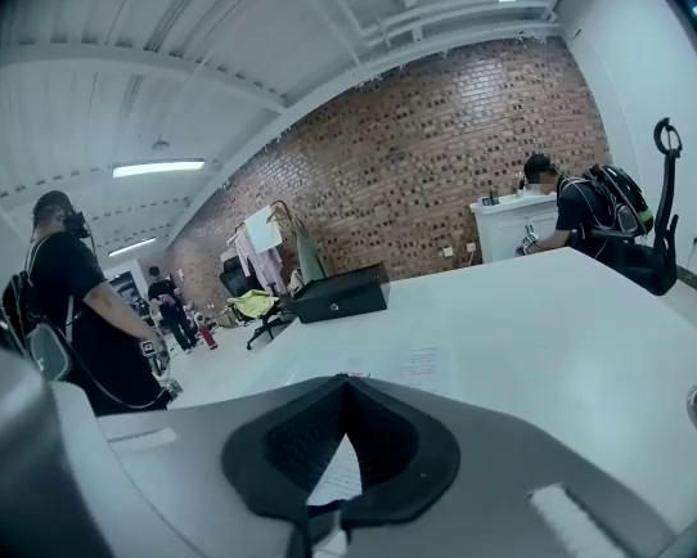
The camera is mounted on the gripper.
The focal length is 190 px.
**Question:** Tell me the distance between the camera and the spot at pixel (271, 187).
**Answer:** around 2.46 metres

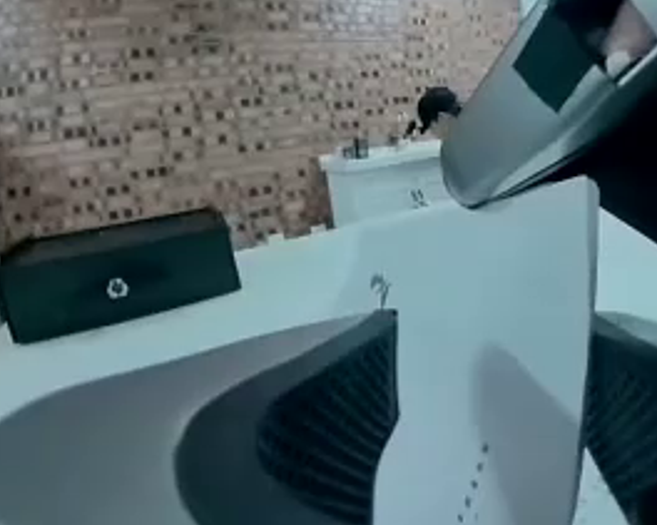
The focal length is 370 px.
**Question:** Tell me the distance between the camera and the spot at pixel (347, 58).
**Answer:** around 2.09 metres

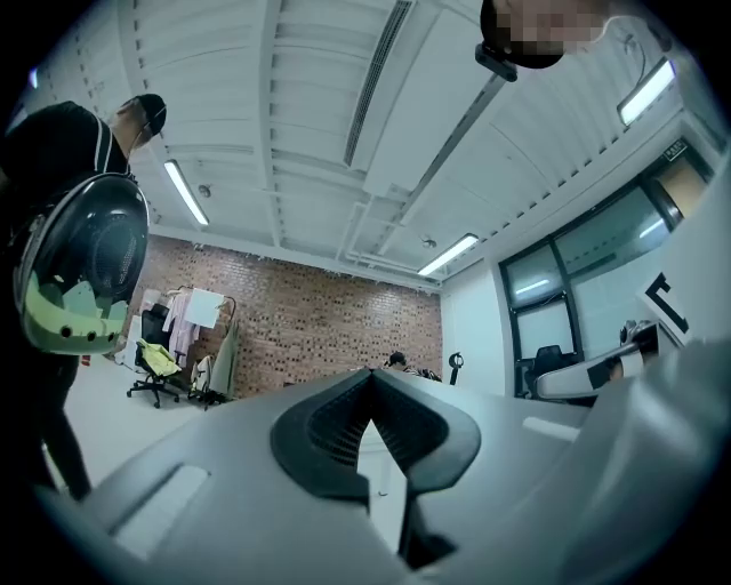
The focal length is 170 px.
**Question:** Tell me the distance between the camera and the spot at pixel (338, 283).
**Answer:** around 3.04 metres

